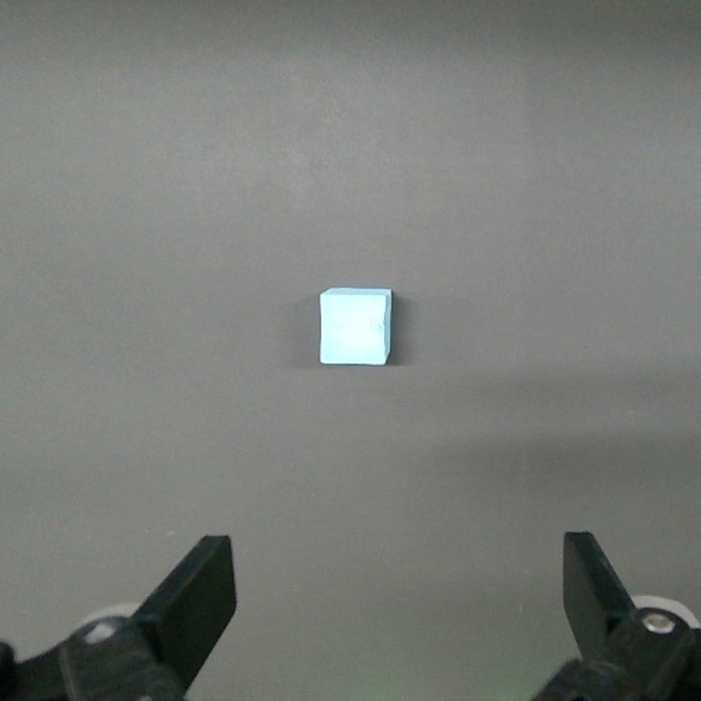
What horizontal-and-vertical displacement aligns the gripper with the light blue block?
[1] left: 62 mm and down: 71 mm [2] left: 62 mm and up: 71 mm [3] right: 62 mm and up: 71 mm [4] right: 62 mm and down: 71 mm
[2] left: 62 mm and up: 71 mm
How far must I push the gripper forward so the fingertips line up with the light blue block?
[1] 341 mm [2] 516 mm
[1] 341 mm
